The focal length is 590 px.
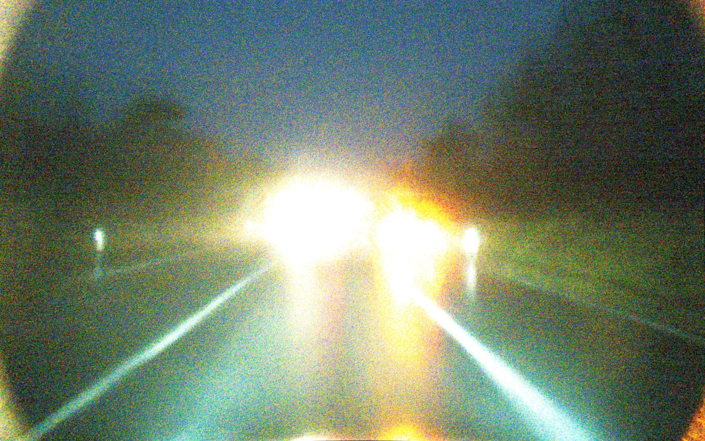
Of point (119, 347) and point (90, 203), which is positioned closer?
point (119, 347)

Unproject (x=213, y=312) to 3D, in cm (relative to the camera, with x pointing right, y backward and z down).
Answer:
(-237, -969, 149)

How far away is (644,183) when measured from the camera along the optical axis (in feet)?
73.5

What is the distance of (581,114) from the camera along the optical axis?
26.0m

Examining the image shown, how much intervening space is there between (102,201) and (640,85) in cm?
3219

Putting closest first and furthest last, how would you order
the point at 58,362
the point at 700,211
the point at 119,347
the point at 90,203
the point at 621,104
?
1. the point at 58,362
2. the point at 119,347
3. the point at 700,211
4. the point at 621,104
5. the point at 90,203

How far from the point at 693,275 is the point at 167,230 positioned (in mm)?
38718

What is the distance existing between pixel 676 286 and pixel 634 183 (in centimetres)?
977

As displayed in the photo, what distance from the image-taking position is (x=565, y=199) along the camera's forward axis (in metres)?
29.3

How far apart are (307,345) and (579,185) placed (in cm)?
2318

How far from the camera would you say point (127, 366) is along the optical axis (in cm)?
614

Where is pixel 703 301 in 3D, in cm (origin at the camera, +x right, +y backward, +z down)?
(734, -1259, 171)

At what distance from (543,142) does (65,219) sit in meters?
25.8

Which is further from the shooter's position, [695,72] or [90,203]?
[90,203]

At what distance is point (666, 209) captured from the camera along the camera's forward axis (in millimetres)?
20599

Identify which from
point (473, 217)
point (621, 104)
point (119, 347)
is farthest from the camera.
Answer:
point (473, 217)

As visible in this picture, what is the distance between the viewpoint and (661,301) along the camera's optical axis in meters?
12.2

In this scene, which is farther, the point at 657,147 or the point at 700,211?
the point at 657,147

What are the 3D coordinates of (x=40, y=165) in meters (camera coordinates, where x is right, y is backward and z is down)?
(-19.85, -36.98, -3.04)

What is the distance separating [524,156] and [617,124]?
10.0 m

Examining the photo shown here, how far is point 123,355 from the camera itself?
20.9 ft

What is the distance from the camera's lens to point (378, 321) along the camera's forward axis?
872 cm

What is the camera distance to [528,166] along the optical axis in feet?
106
